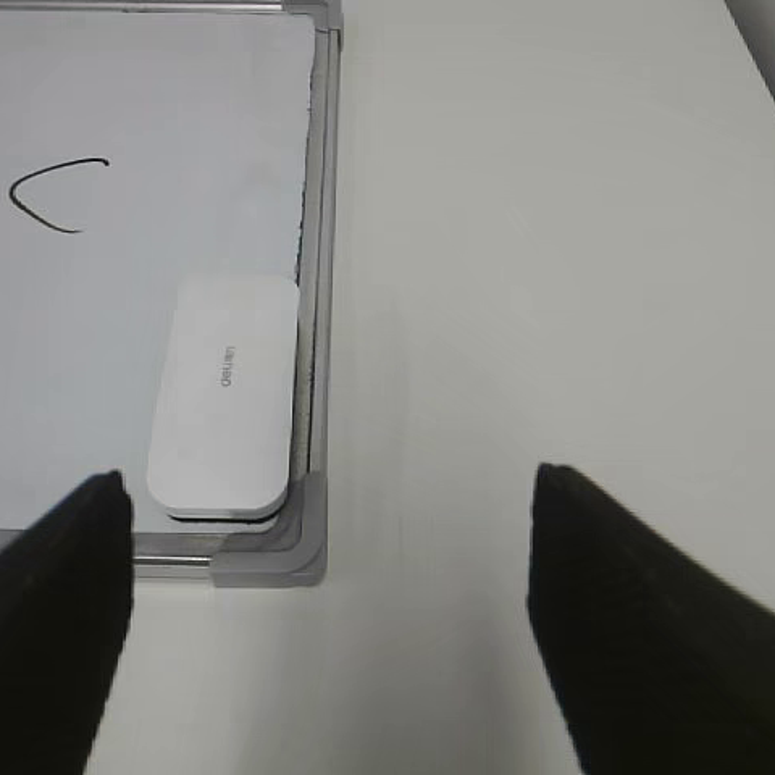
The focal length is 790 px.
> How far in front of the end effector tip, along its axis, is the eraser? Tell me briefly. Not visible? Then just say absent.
The eraser: 221 mm.
